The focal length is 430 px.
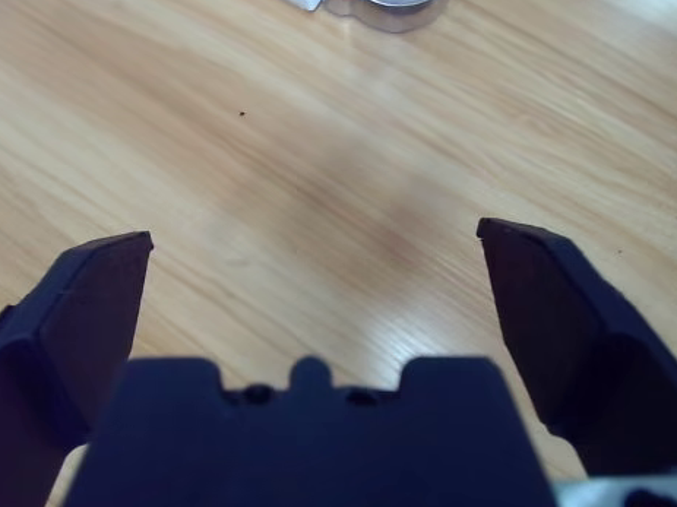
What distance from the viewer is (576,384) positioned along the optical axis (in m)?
0.083

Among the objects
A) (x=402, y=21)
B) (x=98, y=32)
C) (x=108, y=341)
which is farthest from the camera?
(x=98, y=32)

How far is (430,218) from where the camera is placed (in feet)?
0.838

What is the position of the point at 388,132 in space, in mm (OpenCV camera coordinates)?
(29, -72, 260)

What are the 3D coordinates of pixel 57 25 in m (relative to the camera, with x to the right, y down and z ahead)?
(-0.186, -0.151, 0.275)

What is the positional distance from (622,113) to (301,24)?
19.3 centimetres

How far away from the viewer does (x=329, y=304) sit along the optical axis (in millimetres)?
254

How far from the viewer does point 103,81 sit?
0.270 metres

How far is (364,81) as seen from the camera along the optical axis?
26.3cm

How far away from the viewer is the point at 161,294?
258 millimetres

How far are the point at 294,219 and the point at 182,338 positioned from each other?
98 millimetres

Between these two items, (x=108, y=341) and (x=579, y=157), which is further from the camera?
(x=579, y=157)

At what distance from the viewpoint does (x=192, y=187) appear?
0.262 meters

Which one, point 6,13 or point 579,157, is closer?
point 579,157

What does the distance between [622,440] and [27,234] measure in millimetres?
314

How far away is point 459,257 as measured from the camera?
25.3 centimetres

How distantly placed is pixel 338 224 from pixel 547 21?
0.170 meters

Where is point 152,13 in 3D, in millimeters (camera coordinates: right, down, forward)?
(-120, -155, 272)

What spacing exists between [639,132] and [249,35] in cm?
23.5

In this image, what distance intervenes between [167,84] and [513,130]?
0.696 ft

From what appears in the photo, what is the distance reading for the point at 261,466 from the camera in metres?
0.045

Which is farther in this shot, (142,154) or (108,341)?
(142,154)

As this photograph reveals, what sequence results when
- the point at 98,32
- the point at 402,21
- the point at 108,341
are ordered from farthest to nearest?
1. the point at 98,32
2. the point at 402,21
3. the point at 108,341
